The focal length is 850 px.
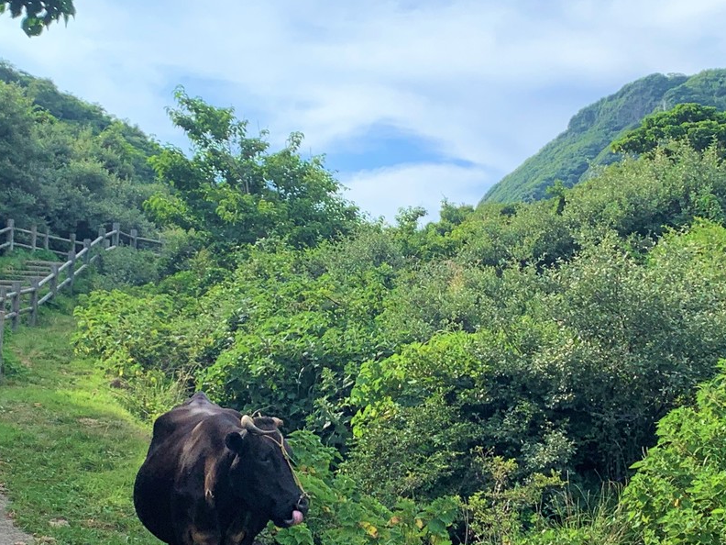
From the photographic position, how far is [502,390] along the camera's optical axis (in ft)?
31.7

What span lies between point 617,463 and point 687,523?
290 centimetres

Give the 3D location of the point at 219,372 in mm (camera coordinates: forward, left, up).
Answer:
(13208, 2242, -1557)

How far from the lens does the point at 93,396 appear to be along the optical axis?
46.4 ft

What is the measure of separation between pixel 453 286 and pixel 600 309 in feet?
16.8

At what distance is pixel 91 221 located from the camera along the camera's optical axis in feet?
106

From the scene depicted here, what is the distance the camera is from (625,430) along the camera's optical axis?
914 cm

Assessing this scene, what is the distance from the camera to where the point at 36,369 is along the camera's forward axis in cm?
1593

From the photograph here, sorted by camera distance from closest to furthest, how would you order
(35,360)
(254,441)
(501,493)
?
(254,441), (501,493), (35,360)

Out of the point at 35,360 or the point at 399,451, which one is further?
the point at 35,360

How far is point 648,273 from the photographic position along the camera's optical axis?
9.54 metres

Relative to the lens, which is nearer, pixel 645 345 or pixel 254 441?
pixel 254 441

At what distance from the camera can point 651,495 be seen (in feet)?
23.0

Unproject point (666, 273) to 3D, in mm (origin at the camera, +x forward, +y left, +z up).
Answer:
(9672, -3440, -20)

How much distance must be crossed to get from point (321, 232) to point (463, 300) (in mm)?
13532

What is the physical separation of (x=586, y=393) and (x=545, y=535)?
2346 millimetres

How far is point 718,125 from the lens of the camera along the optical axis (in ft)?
87.4

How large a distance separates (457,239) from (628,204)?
546 centimetres

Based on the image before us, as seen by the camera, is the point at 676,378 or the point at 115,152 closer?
the point at 676,378

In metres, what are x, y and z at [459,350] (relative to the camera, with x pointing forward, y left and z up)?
(10.11, -1.15, -0.94)

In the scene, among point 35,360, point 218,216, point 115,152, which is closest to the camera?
point 35,360

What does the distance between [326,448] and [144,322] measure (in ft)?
31.1

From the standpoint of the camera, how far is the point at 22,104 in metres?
32.8
